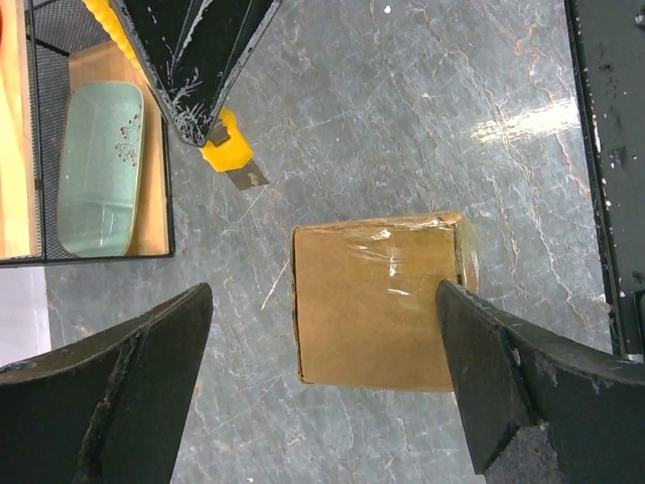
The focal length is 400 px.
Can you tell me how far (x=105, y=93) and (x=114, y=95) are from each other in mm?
14

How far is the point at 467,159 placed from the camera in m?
0.367

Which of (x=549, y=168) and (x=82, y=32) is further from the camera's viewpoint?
(x=82, y=32)

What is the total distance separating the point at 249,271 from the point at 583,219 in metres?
0.335

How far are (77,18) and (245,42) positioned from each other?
1.529 feet

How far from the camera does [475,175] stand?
1.196ft

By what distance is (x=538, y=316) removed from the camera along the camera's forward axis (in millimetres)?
346

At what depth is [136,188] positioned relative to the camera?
466mm

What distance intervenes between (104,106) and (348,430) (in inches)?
19.08

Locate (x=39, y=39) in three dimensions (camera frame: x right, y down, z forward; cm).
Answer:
(-38.1, -26.9, 51.7)

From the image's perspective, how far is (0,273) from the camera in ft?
1.822

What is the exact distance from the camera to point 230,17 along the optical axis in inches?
6.02

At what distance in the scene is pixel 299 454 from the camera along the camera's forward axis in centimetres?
43.4

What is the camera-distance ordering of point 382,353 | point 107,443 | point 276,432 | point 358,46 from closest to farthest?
point 107,443 < point 382,353 < point 358,46 < point 276,432

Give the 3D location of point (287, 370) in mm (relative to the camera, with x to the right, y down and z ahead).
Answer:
(-45, 141, 438)

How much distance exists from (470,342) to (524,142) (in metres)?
0.294

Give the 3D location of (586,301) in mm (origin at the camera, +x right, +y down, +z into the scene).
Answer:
(219, 50, 333)

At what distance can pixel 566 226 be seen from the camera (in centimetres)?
33.7

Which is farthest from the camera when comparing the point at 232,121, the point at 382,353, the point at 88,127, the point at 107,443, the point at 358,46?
the point at 88,127

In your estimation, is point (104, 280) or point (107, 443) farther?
point (104, 280)

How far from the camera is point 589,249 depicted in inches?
13.05

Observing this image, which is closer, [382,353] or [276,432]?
[382,353]

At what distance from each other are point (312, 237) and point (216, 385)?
0.372m
